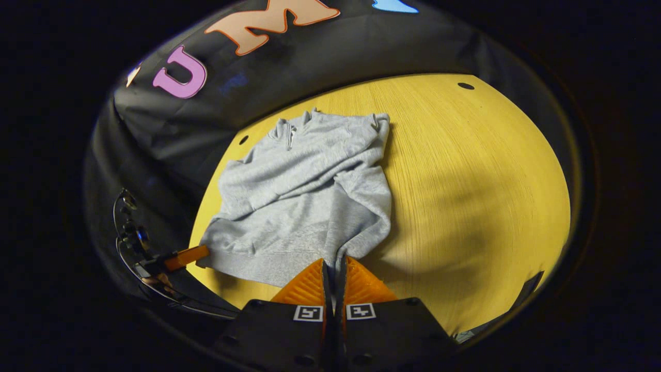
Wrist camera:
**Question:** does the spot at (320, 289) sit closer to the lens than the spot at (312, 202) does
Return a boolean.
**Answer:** true

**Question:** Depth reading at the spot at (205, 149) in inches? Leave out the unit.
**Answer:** 23.1

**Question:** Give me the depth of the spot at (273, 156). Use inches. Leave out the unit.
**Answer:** 12.0

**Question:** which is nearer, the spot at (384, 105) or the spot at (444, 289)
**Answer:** spot at (444, 289)

